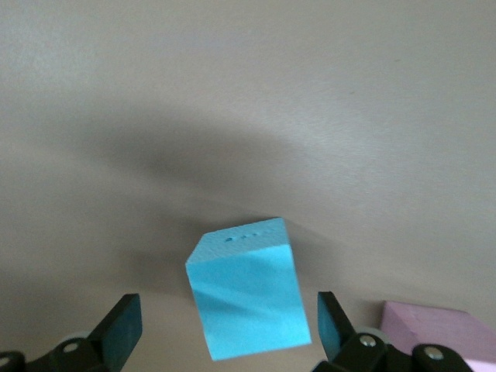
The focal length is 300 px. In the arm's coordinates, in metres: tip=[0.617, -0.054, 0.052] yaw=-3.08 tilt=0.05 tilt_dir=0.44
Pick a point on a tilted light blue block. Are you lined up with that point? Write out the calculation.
Tilted light blue block: at (249, 298)
Going straight down, the gripper lands at: (230, 295)
Offset right in the image ≈ 0.011 m
Offset up in the image ≈ -0.002 m
Image right, in the arm's axes = (cos(yaw), sin(yaw)) = (cos(-3.08), sin(-3.08)) = (-0.998, -0.062)
Image up, in the arm's axes = (-sin(yaw), cos(yaw)) = (0.062, -0.998)
Move = offset right × image right + offset up × image up = 0.011 × (-0.998, -0.062) + (-0.002) × (0.062, -0.998) = (-0.011, 0.001) m
Target = tip + move = (0.617, -0.054) + (-0.011, 0.001) = (0.606, -0.053) m
Length of the move = √((-0.011)² + 0.001²) = 0.011 m
Lined up (within 0.02 m)? 0.011 < 0.02, so yes
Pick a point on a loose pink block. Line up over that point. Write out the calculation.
Loose pink block: at (434, 332)
Going straight down, the gripper lands at: (230, 295)
Offset right in the image ≈ 0.127 m
Offset up in the image ≈ -0.038 m
Image right, in the arm's axes = (cos(yaw), sin(yaw)) = (cos(-3.08), sin(-3.08)) = (-0.998, -0.062)
Image up, in the arm's axes = (-sin(yaw), cos(yaw)) = (0.062, -0.998)
Move = offset right × image right + offset up × image up = 0.127 × (-0.998, -0.062) + (-0.038) × (0.062, -0.998) = (-0.129, 0.030) m
Target = tip + move = (0.617, -0.054) + (-0.129, 0.030) = (0.488, -0.024) m
Length of the move = √((-0.129)² + 0.030²) = 0.132 m
Already lined up (within 0.02 m)? 0.132 ≥ 0.02, so no
